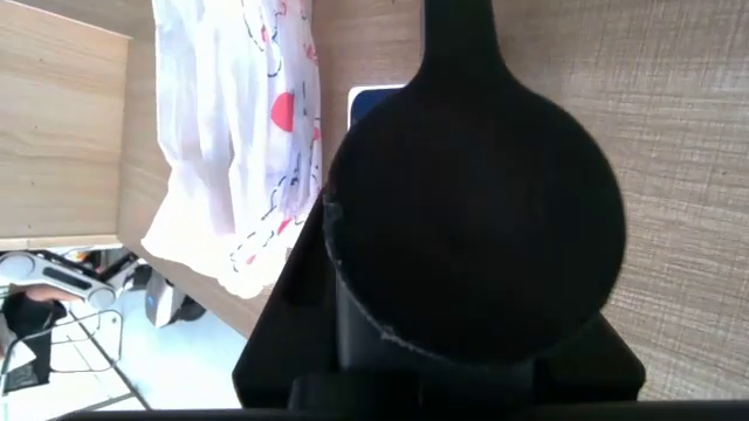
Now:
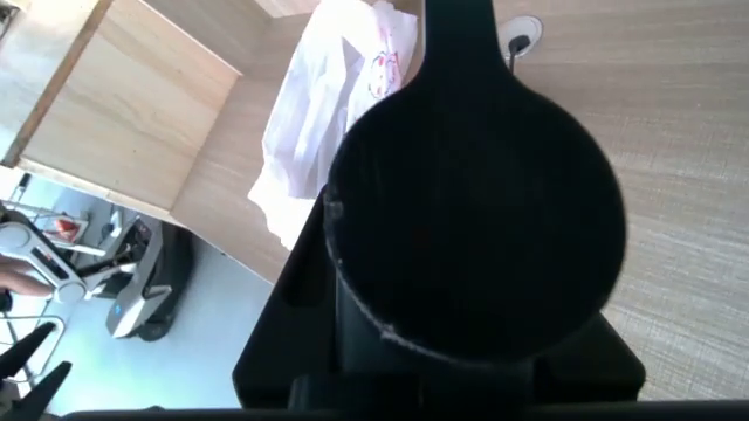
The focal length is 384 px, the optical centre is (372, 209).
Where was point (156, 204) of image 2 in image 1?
[93, 232]
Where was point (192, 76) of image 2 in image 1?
[62, 62]
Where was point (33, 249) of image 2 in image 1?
[45, 270]
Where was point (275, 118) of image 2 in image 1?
[163, 103]
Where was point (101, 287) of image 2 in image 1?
[130, 282]
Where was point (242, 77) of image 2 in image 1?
[132, 41]
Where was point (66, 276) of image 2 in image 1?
[89, 286]
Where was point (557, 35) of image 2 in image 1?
out of view
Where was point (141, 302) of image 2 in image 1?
[168, 289]
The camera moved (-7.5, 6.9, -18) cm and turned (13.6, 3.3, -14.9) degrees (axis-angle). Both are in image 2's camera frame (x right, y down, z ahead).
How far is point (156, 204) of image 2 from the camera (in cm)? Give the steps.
Match in image 1: (93, 232)
Lens distortion: small
Without the rotation = (93, 232) rotated by (-13.6, -3.3, 14.9) degrees = (43, 246)
Disparity in x = 43 - 156 = -113 px
Pixels from centre = 43 - 372 = -329 px
Depth = (focal length * move right - pixels from centre * move ahead) / disparity = (384 * (-7.5) - (-329) * (-18)) / (-113) = (-2880 - 5922) / (-113) = -8802 / (-113) = 77.9 cm
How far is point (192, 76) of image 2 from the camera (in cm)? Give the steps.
Match in image 1: (62, 62)
Lens distortion: small
Without the rotation = (62, 62) rotated by (-13.6, -3.3, 14.9) degrees = (88, 82)
Disparity in x = 88 - 192 = -104 px
Pixels from centre = 88 - 372 = -284 px
Depth = (focal length * move right - pixels from centre * move ahead) / disparity = (384 * (-7.5) - (-284) * (-18)) / (-104) = (-2880 - 5112) / (-104) = -7992 / (-104) = 76.8 cm
